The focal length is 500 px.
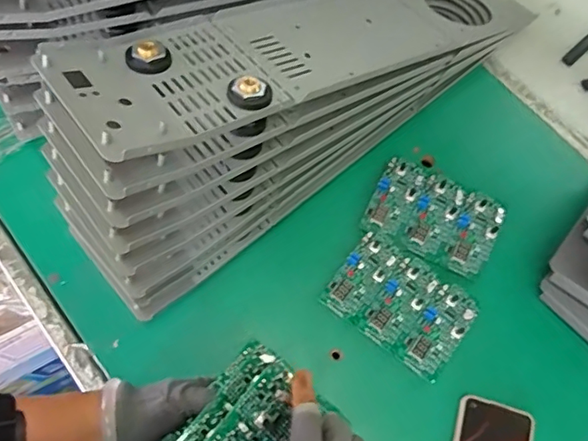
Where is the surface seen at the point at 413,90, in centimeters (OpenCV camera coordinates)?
(13.6, -14.9, 56.7)

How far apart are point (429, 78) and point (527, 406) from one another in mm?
375

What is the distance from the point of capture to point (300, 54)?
19.15 inches

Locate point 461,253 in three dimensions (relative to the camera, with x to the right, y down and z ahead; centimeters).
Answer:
(18.9, 3.7, 55.8)

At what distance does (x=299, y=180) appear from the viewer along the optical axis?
1.741 ft

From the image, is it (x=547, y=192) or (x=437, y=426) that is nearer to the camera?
(x=437, y=426)

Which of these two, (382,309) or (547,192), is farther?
(547,192)

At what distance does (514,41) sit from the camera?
67.9 cm

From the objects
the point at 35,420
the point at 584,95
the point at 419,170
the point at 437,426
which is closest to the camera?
the point at 35,420

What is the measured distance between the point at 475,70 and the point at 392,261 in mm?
298

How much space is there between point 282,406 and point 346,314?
6.77 inches

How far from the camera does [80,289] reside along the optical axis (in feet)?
1.816

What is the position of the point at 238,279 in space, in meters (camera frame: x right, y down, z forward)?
(-0.060, 0.065, 0.553)

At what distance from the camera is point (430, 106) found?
25.03 inches

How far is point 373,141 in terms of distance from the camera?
0.604 meters

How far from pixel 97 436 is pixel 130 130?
0.240 meters

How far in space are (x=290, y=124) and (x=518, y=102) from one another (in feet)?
1.193

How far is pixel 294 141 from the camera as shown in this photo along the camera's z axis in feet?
1.547

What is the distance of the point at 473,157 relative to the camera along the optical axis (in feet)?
2.071

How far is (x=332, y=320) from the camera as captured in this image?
0.548m

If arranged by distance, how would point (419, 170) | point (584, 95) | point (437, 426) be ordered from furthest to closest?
point (584, 95) > point (419, 170) > point (437, 426)

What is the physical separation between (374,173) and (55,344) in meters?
0.397

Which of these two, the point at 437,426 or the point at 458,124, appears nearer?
the point at 437,426
